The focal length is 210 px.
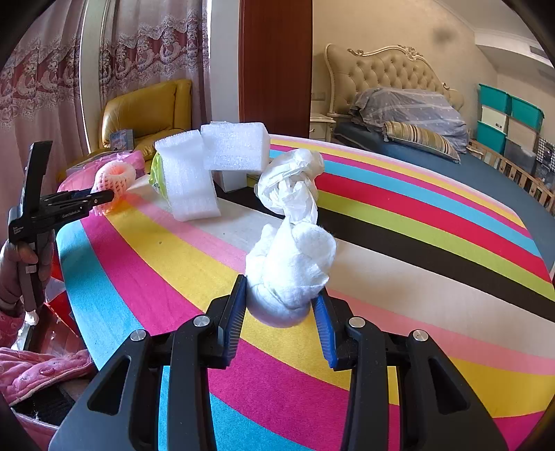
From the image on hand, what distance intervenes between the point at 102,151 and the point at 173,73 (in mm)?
864

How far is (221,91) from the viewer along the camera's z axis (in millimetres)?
1314

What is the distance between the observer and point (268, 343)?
12.7 centimetres

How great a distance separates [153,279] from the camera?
167mm

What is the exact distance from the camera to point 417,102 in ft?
4.21

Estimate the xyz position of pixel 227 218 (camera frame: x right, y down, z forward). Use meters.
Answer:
(-0.059, -0.012, 0.240)

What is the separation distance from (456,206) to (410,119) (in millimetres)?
1543

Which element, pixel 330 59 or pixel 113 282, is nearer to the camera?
pixel 113 282

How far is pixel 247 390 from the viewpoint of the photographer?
10.0 cm

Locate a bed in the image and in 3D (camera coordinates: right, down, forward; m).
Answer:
(416, 115), at (1.133, -0.941, 1.310)

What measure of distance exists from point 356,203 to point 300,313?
20.2cm

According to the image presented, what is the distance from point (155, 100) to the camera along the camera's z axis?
3.850 ft

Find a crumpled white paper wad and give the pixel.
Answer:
[291,271]

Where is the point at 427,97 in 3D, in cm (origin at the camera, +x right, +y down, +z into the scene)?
(133.6, -118.3, 130.0)

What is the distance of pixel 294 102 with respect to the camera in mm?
706

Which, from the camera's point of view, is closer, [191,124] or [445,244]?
[445,244]

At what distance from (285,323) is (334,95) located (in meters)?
2.06

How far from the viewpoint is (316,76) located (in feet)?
5.12

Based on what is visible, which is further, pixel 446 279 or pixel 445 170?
pixel 445 170
